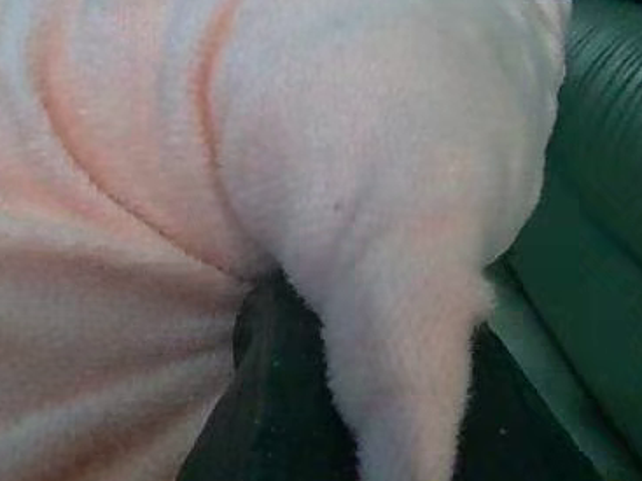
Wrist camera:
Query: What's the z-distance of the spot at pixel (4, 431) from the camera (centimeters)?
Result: Roughly 8.5 cm.
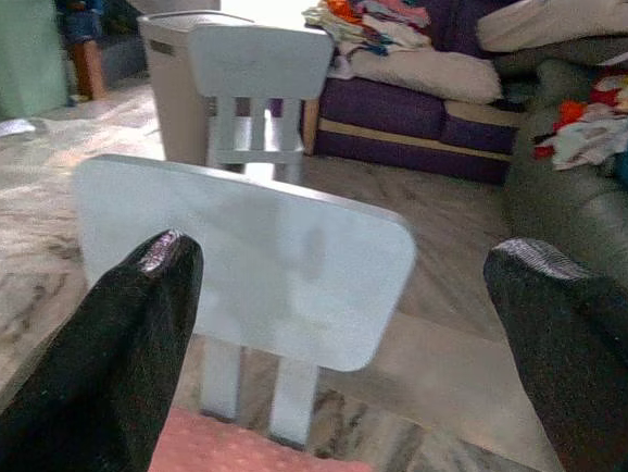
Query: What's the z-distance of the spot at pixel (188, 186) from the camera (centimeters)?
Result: Roughly 43.3 cm.
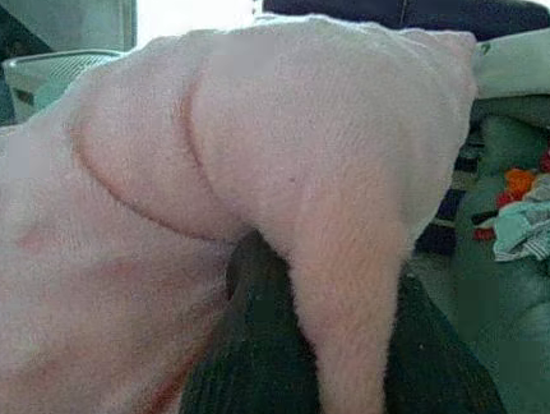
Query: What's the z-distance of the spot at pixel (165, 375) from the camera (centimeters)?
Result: Roughly 9.3 cm.
